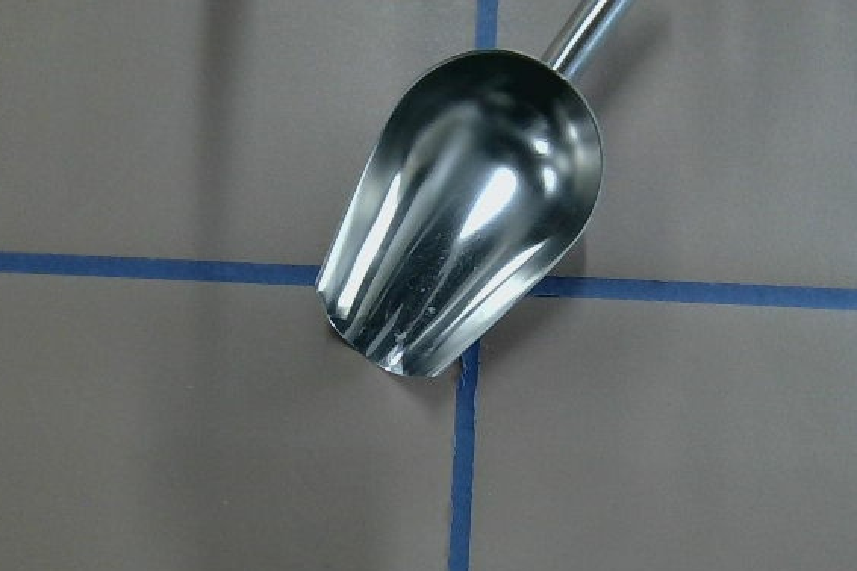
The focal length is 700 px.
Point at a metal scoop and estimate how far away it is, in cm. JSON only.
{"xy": [459, 212], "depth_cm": 31.6}
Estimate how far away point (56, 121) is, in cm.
34.5
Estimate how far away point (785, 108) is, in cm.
33.8
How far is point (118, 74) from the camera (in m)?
0.35
